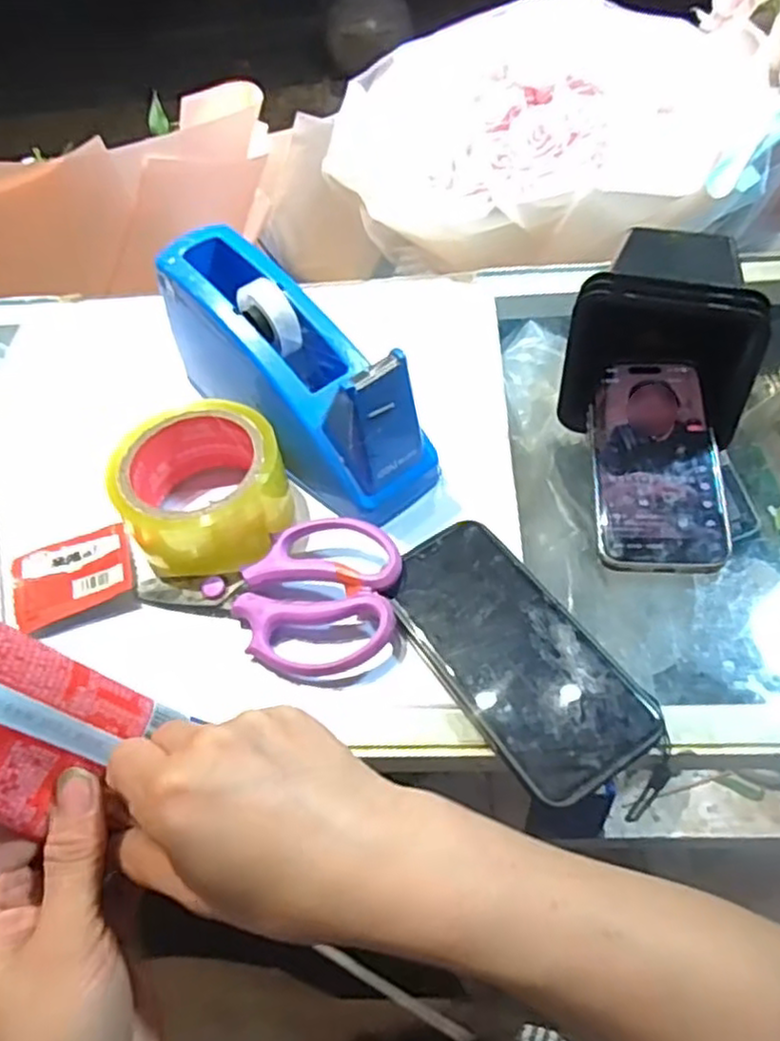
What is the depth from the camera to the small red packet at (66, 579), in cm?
43.4
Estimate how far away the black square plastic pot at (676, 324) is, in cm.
45.9
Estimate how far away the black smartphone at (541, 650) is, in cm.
37.6
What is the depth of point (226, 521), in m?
0.41
